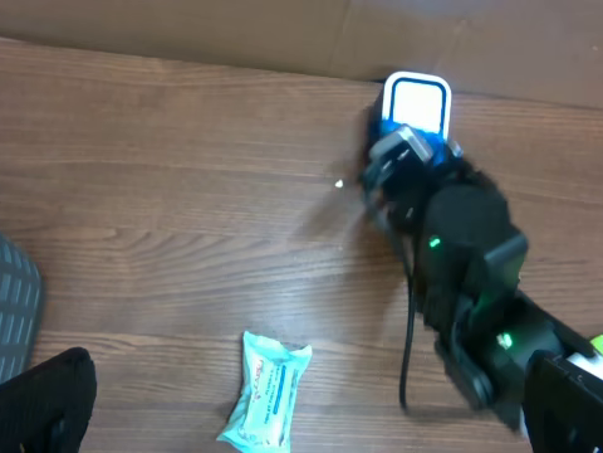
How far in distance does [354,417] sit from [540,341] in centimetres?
25.2

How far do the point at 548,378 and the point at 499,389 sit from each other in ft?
0.800

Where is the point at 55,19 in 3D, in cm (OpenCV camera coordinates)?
(-31.7, -26.6, 52.3)

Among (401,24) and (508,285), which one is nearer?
(508,285)

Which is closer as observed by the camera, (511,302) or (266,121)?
(511,302)

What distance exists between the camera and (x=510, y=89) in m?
0.623

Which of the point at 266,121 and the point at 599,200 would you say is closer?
the point at 266,121

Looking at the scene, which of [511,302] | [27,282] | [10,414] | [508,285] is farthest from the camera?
[27,282]

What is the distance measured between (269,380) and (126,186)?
29.3 centimetres

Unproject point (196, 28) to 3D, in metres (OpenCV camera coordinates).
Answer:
(-0.136, -0.256, 0.528)

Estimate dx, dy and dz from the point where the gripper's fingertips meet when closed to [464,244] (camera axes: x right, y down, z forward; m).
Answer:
(0.108, -0.022, 0.173)

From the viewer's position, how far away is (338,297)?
1.669ft

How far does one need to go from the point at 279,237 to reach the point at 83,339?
252 mm

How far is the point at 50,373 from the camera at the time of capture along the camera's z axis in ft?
0.261

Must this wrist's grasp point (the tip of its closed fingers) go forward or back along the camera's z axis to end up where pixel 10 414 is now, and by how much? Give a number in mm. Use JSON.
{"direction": "back", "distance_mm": 26}

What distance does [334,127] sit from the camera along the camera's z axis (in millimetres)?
579

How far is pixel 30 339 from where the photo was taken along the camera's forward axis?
414 mm

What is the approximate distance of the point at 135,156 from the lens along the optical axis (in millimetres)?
525

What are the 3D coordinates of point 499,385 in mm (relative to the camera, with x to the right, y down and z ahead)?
(141, 113, 288)

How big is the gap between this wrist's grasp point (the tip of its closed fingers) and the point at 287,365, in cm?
37.8

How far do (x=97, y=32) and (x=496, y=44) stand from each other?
52.9 cm

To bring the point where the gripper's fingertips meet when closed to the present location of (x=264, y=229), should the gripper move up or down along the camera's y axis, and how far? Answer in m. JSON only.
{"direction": "up", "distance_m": 0.030}

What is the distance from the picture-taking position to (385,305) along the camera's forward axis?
1.686 ft

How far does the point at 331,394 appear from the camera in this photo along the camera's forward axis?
1.555 ft

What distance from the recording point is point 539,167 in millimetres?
609

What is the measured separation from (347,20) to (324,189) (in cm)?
21.3

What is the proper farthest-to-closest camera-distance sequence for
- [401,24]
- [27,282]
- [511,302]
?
1. [401,24]
2. [27,282]
3. [511,302]
